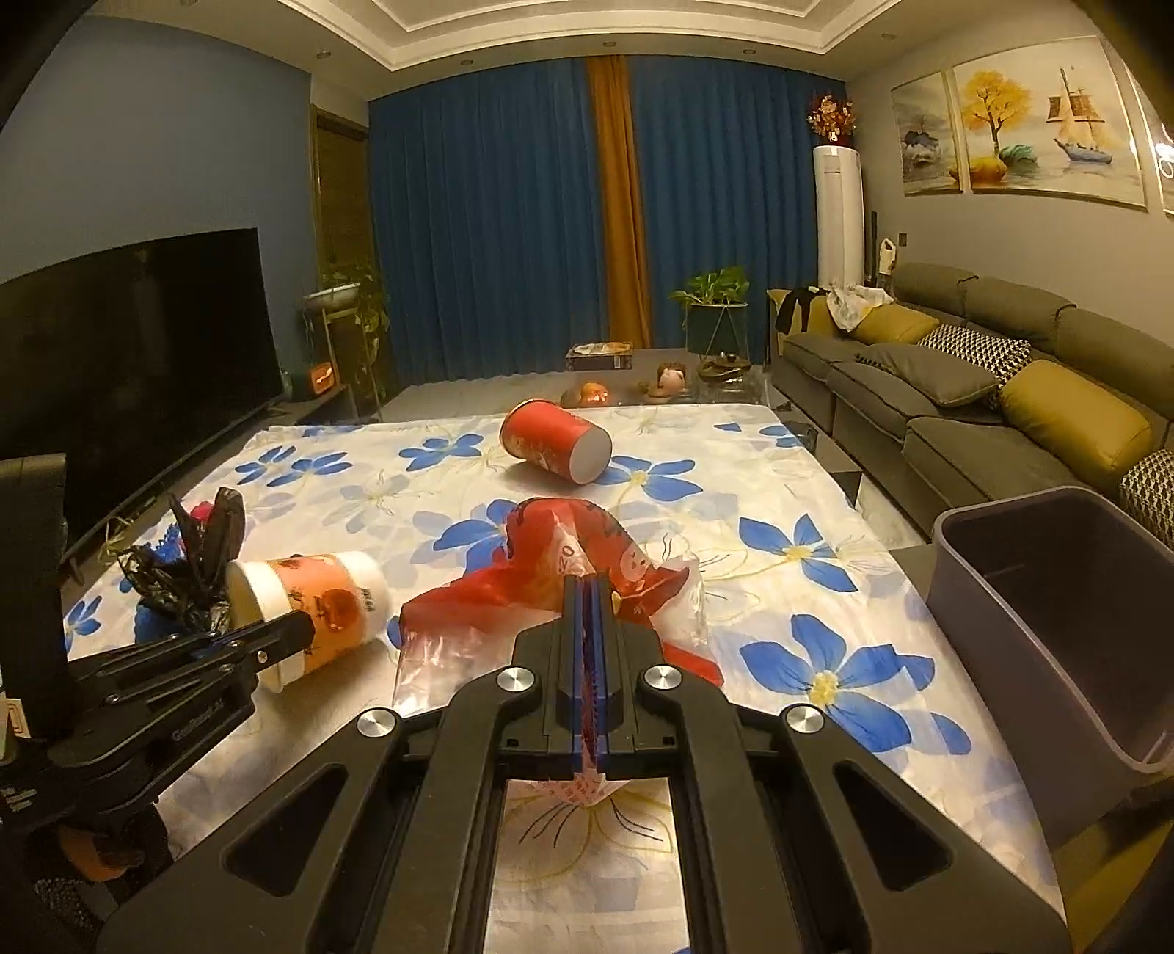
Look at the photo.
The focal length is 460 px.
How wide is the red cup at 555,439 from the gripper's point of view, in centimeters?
5.8 centimeters
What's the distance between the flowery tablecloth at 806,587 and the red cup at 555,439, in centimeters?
23.8 centimeters
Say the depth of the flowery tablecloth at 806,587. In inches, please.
10.5 inches
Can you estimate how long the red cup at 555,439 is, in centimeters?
10.7 centimeters
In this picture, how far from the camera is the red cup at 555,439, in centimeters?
39.5 centimeters
